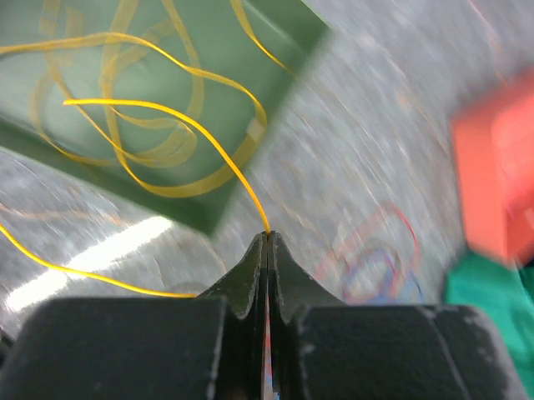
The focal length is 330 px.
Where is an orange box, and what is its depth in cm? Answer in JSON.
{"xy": [494, 131], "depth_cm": 34.9}
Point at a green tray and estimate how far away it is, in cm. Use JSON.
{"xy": [289, 31], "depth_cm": 28.0}
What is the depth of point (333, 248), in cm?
37.8
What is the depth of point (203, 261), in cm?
31.9
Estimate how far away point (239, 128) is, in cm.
29.2
